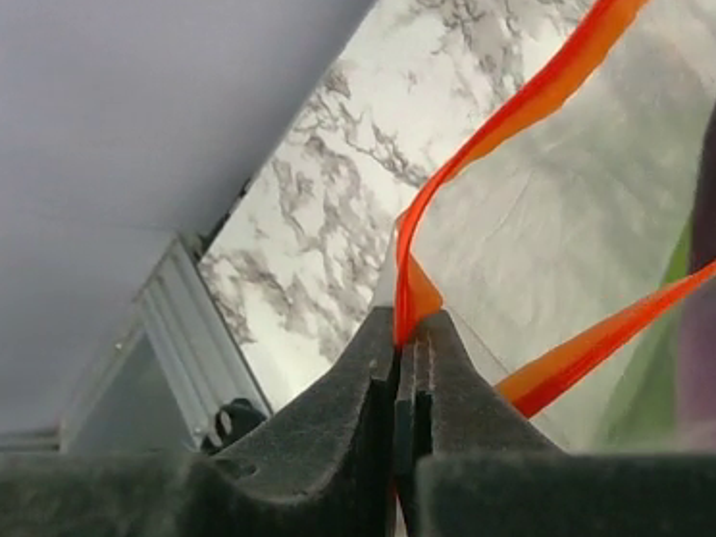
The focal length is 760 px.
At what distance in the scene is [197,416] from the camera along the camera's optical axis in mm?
707

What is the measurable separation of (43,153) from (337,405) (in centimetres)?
60.3

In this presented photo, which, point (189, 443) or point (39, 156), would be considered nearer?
point (39, 156)

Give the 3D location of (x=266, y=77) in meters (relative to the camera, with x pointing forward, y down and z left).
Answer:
(0.675, -0.169, 0.080)

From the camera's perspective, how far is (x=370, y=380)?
103 millimetres

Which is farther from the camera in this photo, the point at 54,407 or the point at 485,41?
the point at 54,407

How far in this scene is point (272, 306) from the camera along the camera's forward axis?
2.155 ft

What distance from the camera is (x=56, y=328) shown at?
77.8 centimetres

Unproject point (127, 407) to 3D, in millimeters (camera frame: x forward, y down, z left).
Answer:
(788, 136, 226)

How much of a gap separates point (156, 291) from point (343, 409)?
28.22 inches

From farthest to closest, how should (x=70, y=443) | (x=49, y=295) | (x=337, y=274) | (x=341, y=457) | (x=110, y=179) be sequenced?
(x=70, y=443) → (x=49, y=295) → (x=110, y=179) → (x=337, y=274) → (x=341, y=457)

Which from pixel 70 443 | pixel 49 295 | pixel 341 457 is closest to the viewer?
pixel 341 457

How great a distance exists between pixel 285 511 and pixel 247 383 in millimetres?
632

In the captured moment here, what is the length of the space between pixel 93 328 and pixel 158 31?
33.6cm

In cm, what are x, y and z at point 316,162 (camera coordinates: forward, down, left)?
(64.5, -9.0, 3.4)

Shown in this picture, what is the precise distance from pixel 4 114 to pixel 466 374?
58.0cm

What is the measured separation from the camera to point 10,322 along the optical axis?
746 millimetres

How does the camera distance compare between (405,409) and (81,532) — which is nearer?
(81,532)

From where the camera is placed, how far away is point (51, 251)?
70.7cm

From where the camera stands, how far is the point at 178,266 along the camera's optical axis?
0.765 m

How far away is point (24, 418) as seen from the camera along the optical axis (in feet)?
2.784

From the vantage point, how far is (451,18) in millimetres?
562

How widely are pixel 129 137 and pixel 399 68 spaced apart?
9.35 inches
